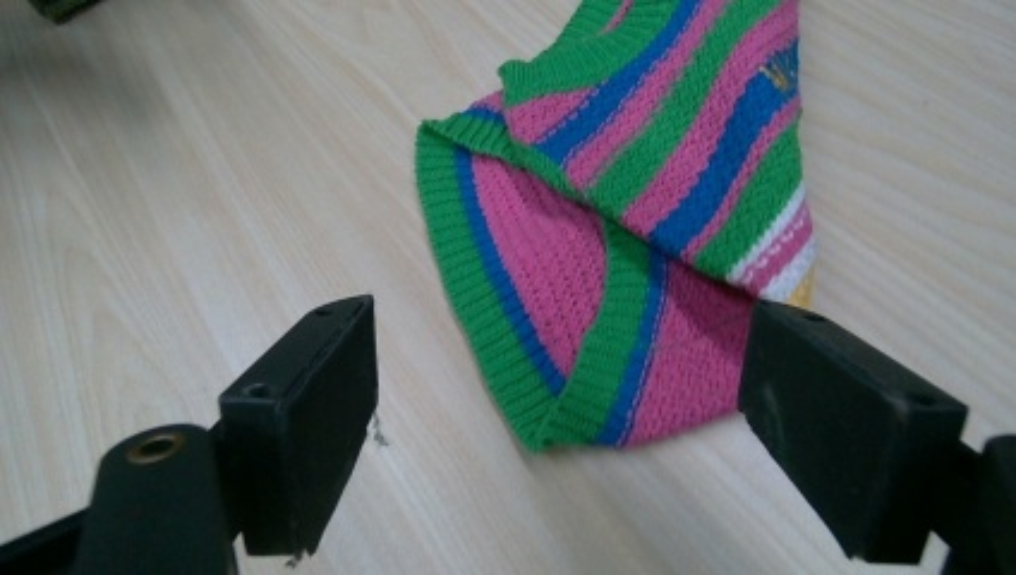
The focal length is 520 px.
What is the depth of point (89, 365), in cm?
21.0
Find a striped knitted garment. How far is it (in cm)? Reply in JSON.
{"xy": [607, 202], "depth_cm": 18.2}
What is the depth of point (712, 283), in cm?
18.0
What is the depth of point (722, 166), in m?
0.179
